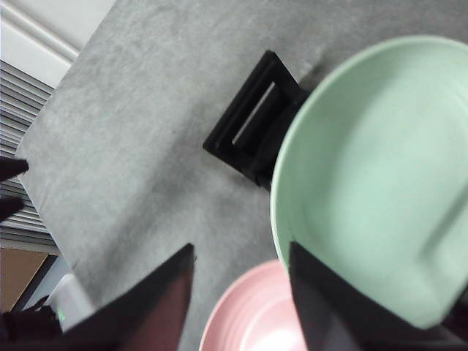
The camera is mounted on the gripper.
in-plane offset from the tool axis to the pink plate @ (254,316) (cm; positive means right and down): (1, 17)
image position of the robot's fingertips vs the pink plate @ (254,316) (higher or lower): higher
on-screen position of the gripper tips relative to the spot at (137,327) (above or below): above
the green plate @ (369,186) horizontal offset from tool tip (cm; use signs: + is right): 10
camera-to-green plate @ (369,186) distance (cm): 25
